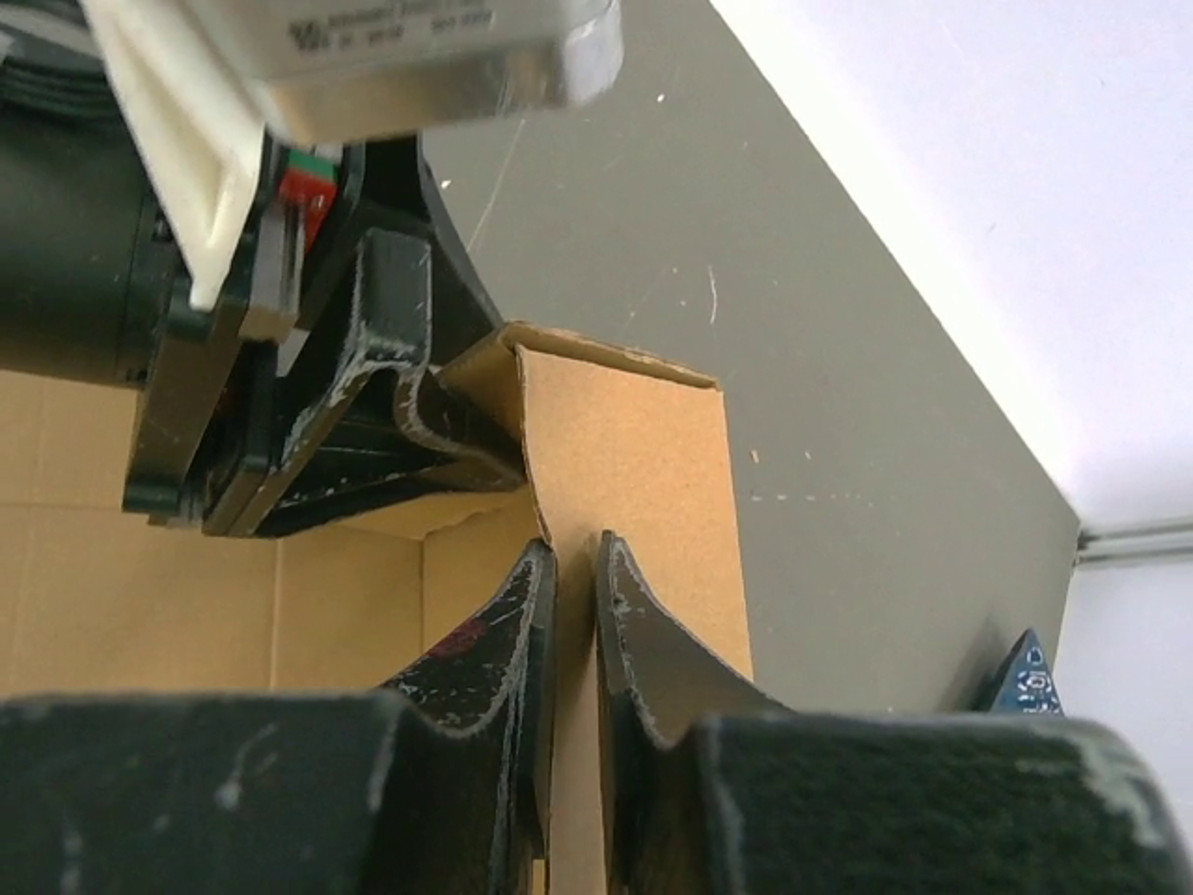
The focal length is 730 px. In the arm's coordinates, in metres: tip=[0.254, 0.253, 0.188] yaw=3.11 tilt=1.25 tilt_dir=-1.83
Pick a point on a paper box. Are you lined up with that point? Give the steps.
Paper box: pixel (625, 448)
Going straight down, the gripper lands at: (337, 616)
Offset right in the image ≈ 0.009 m
Offset up in the image ≈ 0.022 m
Image right, in the arm's axes = (cos(yaw), sin(yaw)) = (cos(3.11), sin(3.11)) = (-1.000, 0.032)
Image up, in the arm's axes = (-sin(yaw), cos(yaw)) = (-0.032, -1.000)
Move = offset right * image right + offset up * image up = 0.009 * (-1.000, 0.032) + 0.022 * (-0.032, -1.000) = (-0.010, -0.022) m
New position = tip + move = (0.254, 0.253) + (-0.010, -0.022) = (0.244, 0.231) m
Distance to move = sqrt((-0.010)^2 + (-0.022)^2) = 0.024 m
Lined up (within 0.02 m)? 0.024 >= 0.02, so no
